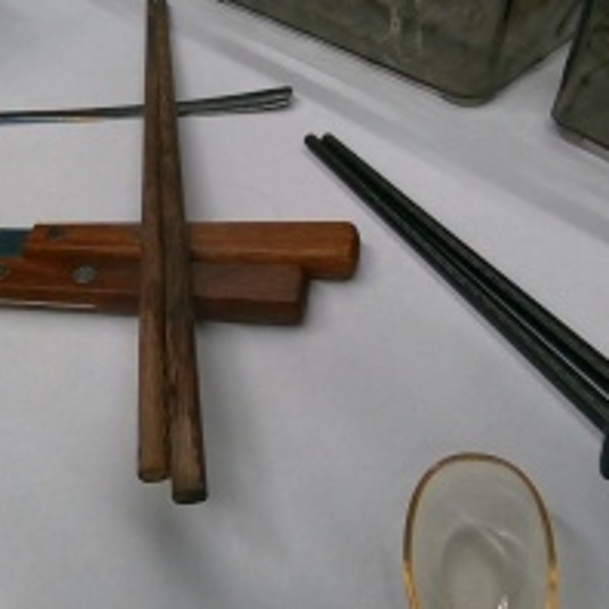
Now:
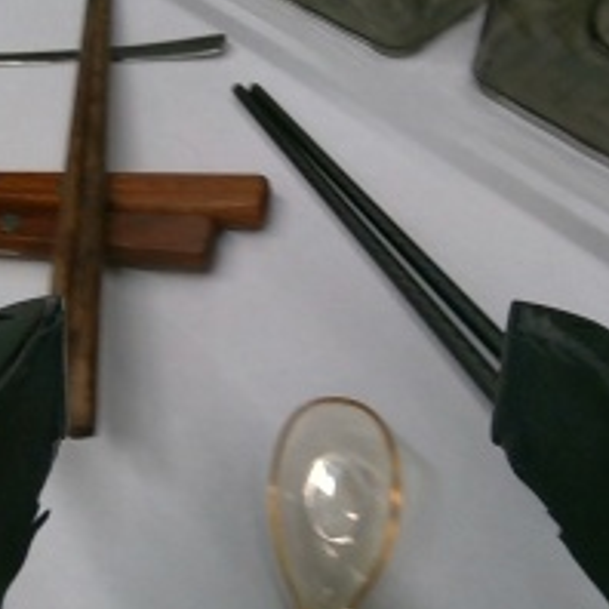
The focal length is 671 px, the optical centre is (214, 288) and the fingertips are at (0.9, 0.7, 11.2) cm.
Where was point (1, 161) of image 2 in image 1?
[71, 214]
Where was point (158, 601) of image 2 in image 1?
out of view
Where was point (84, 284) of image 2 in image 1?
[179, 336]
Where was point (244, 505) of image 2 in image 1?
[370, 579]
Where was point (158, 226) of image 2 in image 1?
[245, 275]
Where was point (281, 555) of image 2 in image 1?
out of view
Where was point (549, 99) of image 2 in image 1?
out of view
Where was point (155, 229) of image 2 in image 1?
[242, 278]
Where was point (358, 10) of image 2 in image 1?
[427, 61]
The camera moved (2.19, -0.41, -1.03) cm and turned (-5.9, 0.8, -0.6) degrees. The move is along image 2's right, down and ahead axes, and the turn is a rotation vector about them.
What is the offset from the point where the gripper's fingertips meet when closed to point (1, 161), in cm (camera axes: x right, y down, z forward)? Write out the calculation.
In image 1: (71, 214)
Lens distortion: small
With the camera's turn undone = (71, 214) rotated by (5.9, -0.8, 0.6) degrees = (60, 141)
Parallax in x = 60 - 1 = 59 px
Pixels from centre = 60 - 214 = -154 px
Depth = (focal length * move right - pixels from centre * move ahead) / parallax = (671 * 2.19 - (-154) * (-1.03)) / 59 = (1469.49 - 158.62) / 59 = 1310.87 / 59 = 22.2 cm
Right of the camera = (x - centre x) * depth / focal length = (1 - 214) * 22.2 / 671 = -7.0 cm
Down from the camera = (y - centre y) * depth / focal length = (161 - 288) * 22.2 / 671 = -4.2 cm
Offset = (right, down, depth) - fingertips = (-7.0, -4.2, 22.2) - (0.9, 0.7, 11.2) = (-7.9, -4.9, 11.0) cm
Would closing now pinch that exact spot? no
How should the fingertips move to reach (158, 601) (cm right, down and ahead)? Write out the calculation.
In image 1: out of view, so can't triangulate
Depth by eye ~ 14.0 cm
Right of the camera = (x - centre x) * depth / focal length = (158 - 214) * 14.0 / 671 = -1.2 cm
Down from the camera = (y - centre y) * depth / focal length = (601 - 288) * 14.0 / 671 = 6.5 cm
Offset = (right, down, depth) - fingertips = (-1.2, 6.5, 14.0) - (0.9, 0.7, 11.2) = (-2.1, 5.8, 2.8) cm
Would closing now pinch that exact spot? no
